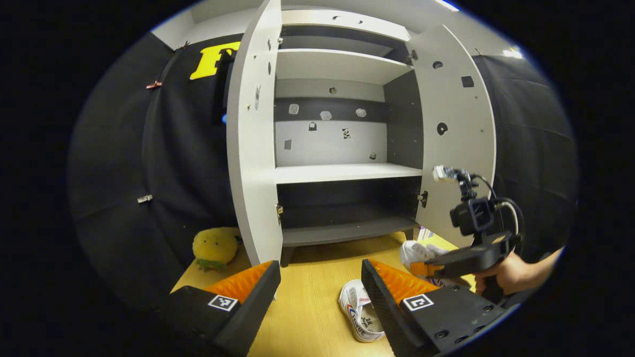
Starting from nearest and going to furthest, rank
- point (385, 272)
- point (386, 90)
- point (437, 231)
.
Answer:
point (385, 272)
point (437, 231)
point (386, 90)

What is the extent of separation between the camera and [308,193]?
69.6cm

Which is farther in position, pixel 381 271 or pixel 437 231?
pixel 437 231

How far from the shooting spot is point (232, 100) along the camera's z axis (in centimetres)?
15.3

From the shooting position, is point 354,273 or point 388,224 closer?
point 354,273

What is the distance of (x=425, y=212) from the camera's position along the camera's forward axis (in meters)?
0.462

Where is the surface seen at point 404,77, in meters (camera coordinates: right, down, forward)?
(0.335, -0.448, 0.494)

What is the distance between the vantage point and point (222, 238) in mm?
522

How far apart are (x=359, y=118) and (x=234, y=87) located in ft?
2.062

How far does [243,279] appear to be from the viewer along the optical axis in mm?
102

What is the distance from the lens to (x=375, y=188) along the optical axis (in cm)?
72.2

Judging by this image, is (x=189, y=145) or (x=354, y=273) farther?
(x=189, y=145)

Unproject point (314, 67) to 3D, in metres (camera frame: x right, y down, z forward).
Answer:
(-0.014, -0.478, 0.521)

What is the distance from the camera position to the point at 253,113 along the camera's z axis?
217 millimetres

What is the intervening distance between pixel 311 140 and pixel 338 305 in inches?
25.89

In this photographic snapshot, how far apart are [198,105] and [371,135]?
86.4 centimetres

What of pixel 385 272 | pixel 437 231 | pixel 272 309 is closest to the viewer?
pixel 385 272

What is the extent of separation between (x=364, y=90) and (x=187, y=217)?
1155 millimetres

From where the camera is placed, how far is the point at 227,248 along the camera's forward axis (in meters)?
0.498

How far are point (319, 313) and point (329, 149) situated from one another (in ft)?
2.135

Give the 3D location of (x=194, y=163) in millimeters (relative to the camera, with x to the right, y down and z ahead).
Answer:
(-603, -87, 684)

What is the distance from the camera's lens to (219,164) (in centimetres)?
71.3

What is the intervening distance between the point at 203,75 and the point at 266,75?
72.1 centimetres
